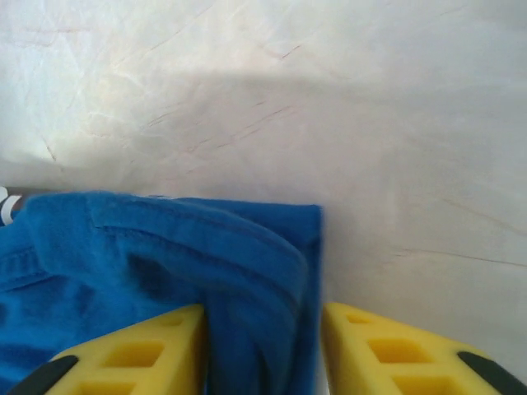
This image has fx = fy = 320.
Using the camera on the wrist, should the hand be nudged up or down to point right at the blue cloth at (95, 262)?
Answer:
up
Exercise: find the lateral displacement from the fingertips to the blue cloth at (95, 262). I need it in inches.
Answer:
left by 1.8 inches
Tell me the distance from the viewpoint to the blue cloth at (95, 262). I need it in inches.
Answer:
3.4 inches
